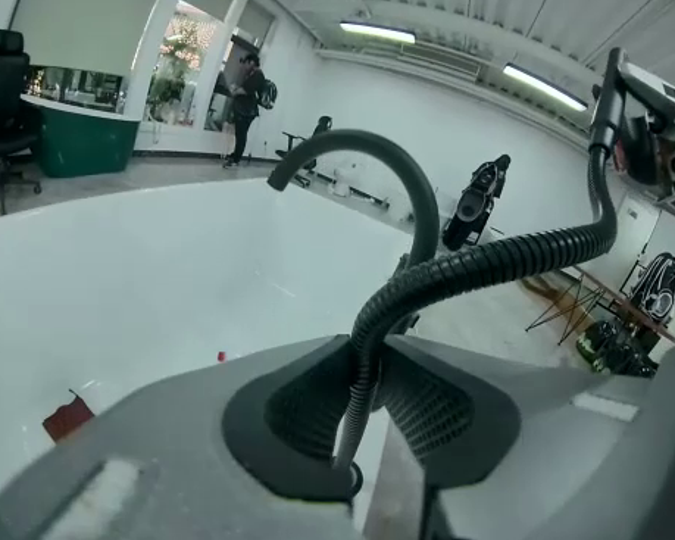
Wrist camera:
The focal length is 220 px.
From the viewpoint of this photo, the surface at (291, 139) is 9 ft away.
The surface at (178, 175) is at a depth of 7 ft.
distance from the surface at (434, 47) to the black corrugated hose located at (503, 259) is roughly 12 ft
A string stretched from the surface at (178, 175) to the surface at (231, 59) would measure 7 ft.
